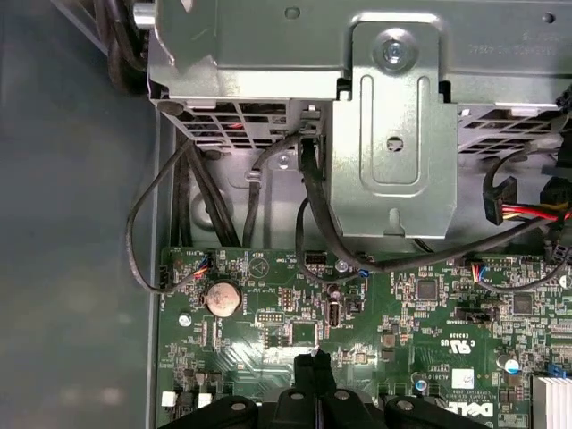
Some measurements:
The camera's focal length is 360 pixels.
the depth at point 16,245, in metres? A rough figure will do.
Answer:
0.11 m.
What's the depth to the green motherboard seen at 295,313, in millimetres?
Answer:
214 mm, roughly.
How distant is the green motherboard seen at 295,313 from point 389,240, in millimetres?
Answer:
About 75 mm apart.
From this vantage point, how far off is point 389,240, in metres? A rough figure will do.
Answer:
The camera is 0.23 m from point 389,240.
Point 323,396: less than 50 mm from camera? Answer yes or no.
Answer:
No.
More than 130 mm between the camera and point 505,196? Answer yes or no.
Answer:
Yes.
